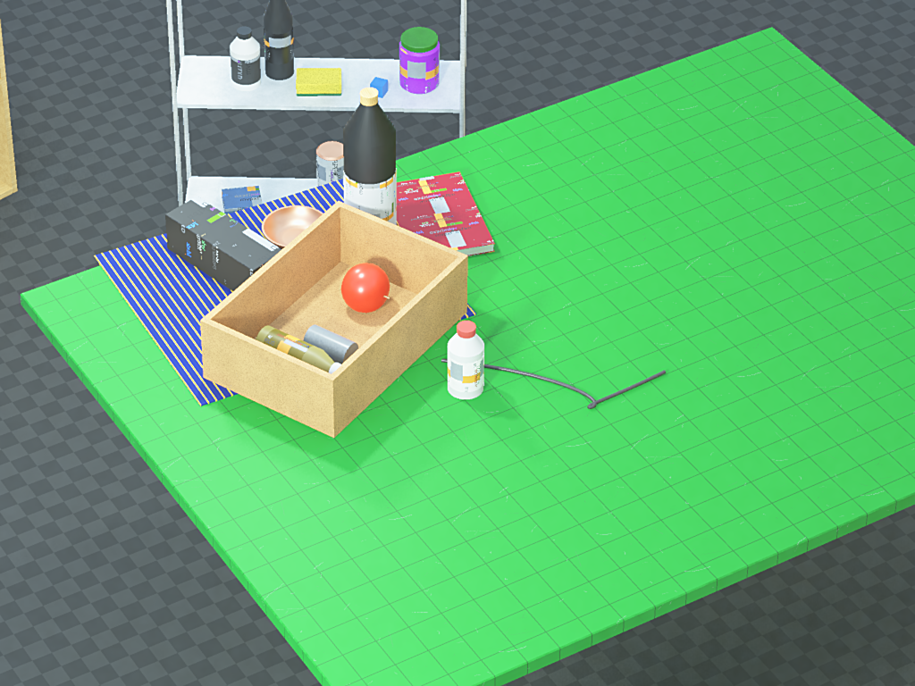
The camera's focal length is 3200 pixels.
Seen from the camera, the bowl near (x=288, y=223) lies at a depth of five hundred forty-eight centimetres.
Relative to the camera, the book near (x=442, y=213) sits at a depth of five hundred forty-nine centimetres.
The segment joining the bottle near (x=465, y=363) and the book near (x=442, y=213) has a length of forty-seven centimetres.
